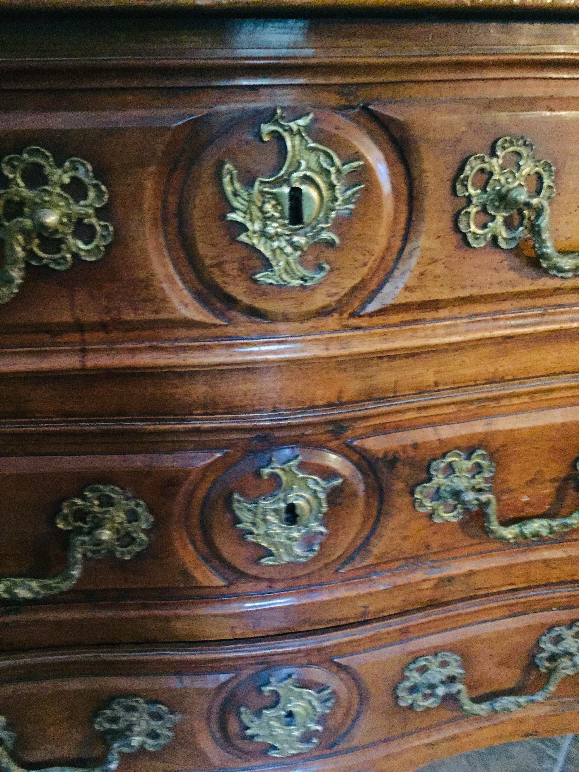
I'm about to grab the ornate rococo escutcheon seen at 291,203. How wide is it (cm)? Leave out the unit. 7.4
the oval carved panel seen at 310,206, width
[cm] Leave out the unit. 13.6
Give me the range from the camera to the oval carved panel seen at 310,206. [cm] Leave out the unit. 39.0
